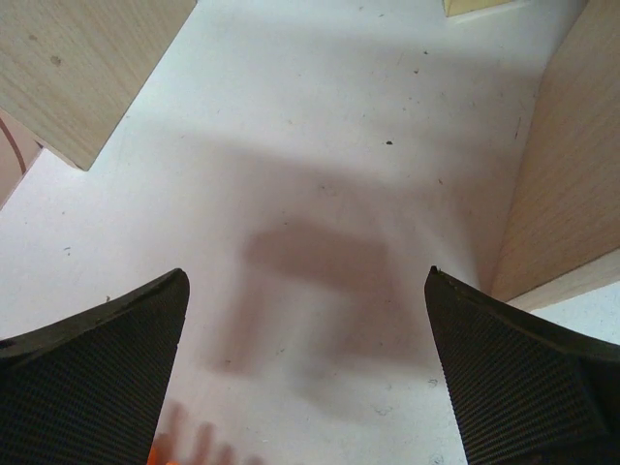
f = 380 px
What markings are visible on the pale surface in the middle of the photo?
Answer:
Small, scattered dark specks
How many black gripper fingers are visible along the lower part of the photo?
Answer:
There are two black gripper fingers visible.
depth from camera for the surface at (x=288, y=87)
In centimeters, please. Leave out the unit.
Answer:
23.7
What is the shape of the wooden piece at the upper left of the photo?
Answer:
The visible part is a flat, straight-edged panel with a squared corner.
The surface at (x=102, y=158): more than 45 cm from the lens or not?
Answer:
Nope
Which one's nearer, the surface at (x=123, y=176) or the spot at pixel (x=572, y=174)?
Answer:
spot at pixel (x=572, y=174)
